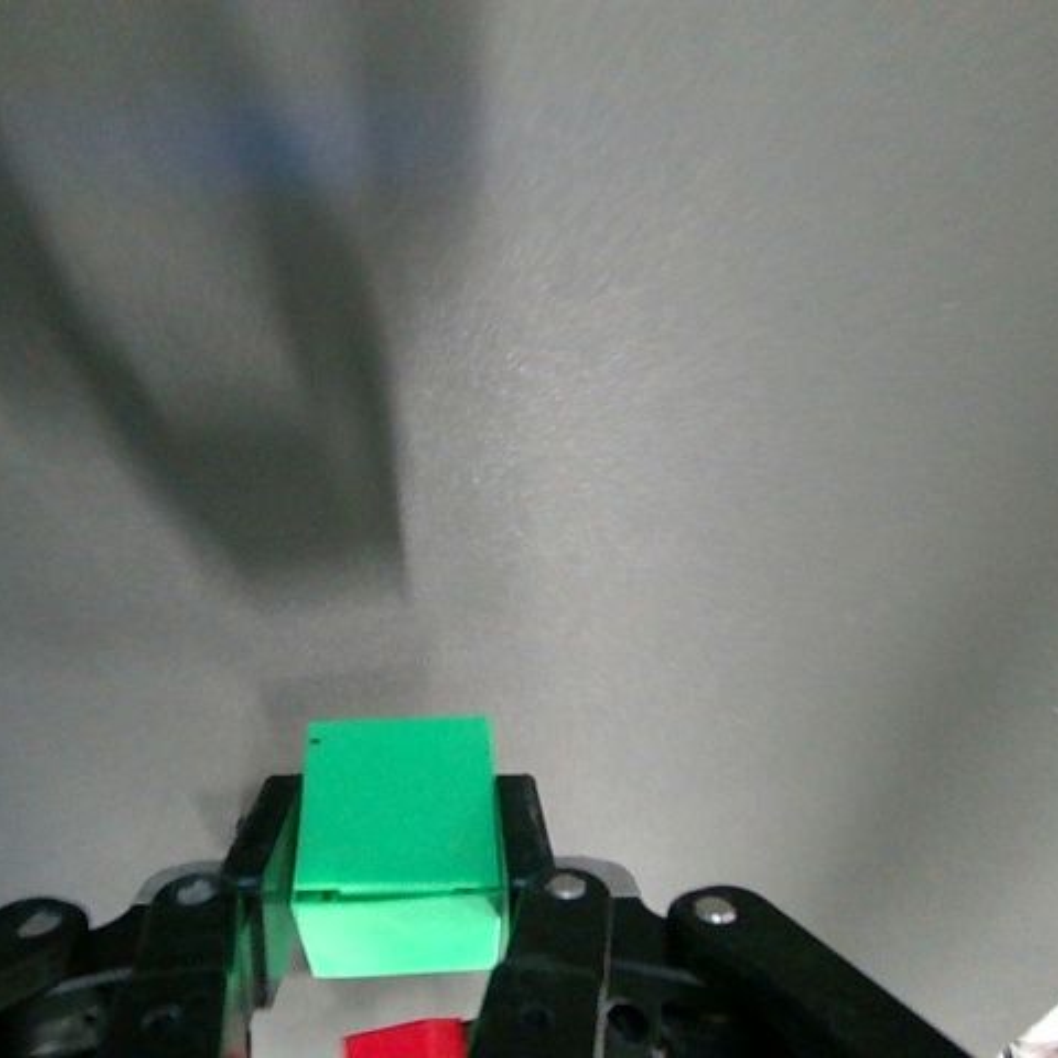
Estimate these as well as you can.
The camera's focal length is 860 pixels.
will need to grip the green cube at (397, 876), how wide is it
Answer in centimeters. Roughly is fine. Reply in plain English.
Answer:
The span of the green cube at (397, 876) from edge to edge is 3 centimeters.
